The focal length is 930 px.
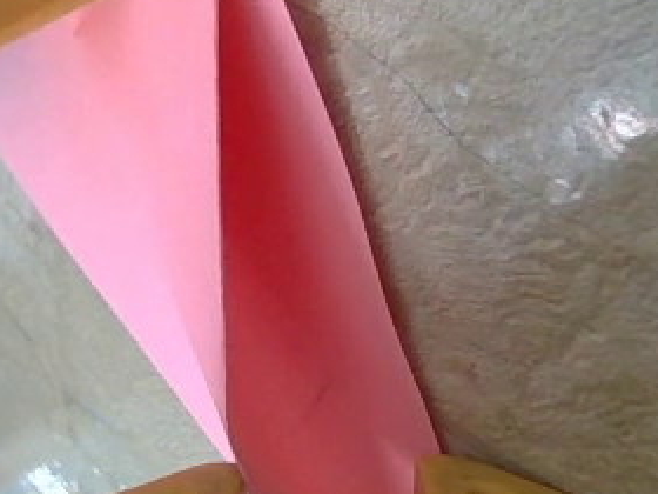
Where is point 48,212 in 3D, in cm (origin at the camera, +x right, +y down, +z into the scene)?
(-4.6, -0.6, 15.3)

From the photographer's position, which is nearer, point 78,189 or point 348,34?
point 348,34

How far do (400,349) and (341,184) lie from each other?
0.02 meters

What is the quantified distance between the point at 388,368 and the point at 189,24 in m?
0.04

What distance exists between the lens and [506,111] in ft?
0.23

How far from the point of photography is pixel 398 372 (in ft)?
0.30

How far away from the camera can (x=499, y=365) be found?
8.2 centimetres

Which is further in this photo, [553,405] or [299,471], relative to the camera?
[299,471]

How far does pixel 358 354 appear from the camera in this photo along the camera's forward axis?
0.09 m

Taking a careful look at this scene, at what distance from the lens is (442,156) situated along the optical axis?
7.6 cm

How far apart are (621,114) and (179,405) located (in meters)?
0.10

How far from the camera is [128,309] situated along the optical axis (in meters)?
0.14

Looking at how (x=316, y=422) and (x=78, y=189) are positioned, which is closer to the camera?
(x=316, y=422)

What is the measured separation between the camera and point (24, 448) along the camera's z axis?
24.3cm

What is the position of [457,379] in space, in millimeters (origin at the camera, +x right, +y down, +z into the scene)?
(12, 12, 88)

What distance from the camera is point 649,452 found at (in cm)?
7.2

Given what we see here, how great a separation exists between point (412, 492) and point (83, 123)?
66 mm
